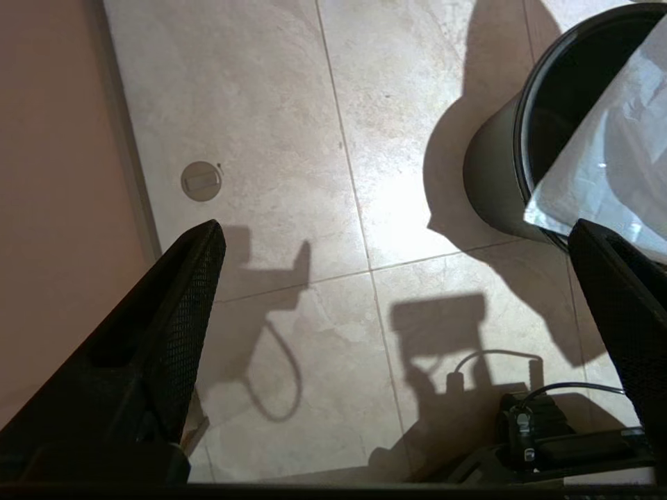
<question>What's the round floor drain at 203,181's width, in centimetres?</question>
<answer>Something like 5.8 centimetres.</answer>
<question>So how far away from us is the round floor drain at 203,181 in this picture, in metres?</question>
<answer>0.678 metres.</answer>
